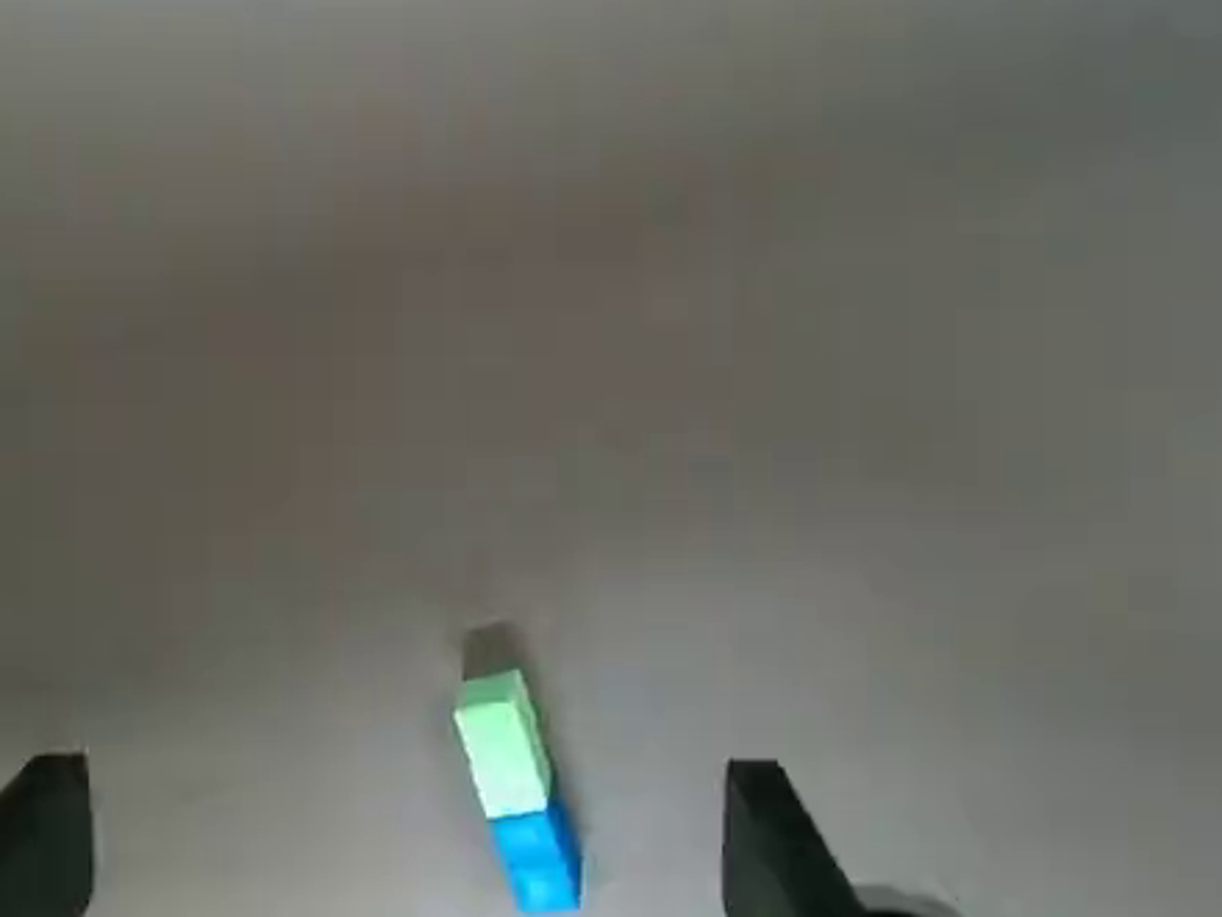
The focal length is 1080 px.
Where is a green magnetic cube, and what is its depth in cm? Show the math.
Location: (495, 709)
Endpoints: (484, 679), (522, 812)
Apparent size = √((522 - 484)² + (812 - 679)²) = 138 px
Actual size ≈ 4.3 cm
Depth = focal length · actual size / apparent size = 1080 · 4.3 / 138 = 33.7 cm
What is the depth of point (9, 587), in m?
0.360
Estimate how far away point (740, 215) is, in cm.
29.5
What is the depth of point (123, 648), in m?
0.362
